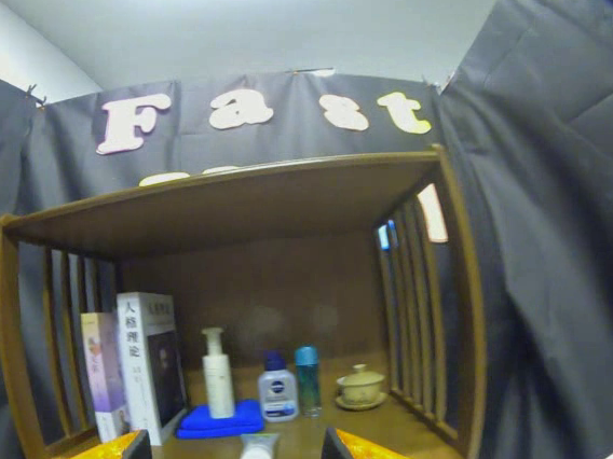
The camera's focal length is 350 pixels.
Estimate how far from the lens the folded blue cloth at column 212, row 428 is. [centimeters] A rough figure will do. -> 43 cm
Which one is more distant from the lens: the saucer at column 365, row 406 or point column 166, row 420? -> the saucer at column 365, row 406
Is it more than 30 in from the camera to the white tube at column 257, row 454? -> no
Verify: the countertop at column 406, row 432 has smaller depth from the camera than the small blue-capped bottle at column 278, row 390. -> yes
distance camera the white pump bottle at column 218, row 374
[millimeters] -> 509 mm
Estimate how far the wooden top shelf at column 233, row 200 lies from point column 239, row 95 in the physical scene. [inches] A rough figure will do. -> 44 in
